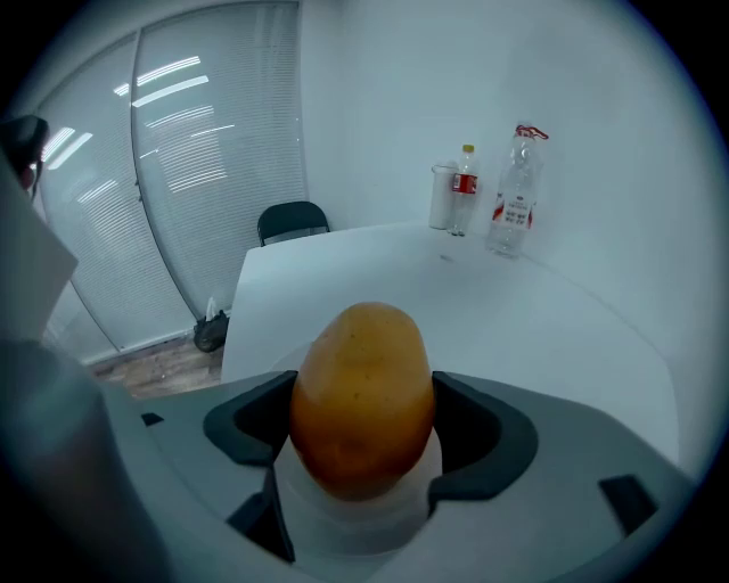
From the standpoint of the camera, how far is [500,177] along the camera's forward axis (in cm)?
29.0

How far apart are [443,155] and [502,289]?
451 mm

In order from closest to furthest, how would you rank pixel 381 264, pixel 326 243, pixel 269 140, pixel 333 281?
pixel 333 281, pixel 381 264, pixel 326 243, pixel 269 140

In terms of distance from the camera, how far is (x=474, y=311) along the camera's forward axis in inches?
7.86

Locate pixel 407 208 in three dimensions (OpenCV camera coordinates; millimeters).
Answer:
(172, -324, 650)

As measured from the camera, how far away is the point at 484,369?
13.4 centimetres

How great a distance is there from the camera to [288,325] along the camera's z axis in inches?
7.35

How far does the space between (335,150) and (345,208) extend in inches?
16.52

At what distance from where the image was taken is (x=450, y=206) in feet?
1.445

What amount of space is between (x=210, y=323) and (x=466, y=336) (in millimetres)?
1656

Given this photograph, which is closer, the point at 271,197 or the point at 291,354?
the point at 291,354

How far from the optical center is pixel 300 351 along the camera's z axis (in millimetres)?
158

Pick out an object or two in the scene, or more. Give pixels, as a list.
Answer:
- white plate (355, 523)

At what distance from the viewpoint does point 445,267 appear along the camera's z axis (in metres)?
0.297

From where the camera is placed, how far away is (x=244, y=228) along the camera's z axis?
3.293 feet

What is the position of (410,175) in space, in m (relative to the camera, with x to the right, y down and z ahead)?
(0.172, -0.426, 0.569)

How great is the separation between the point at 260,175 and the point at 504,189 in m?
1.255

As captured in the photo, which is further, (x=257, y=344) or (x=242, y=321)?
(x=242, y=321)
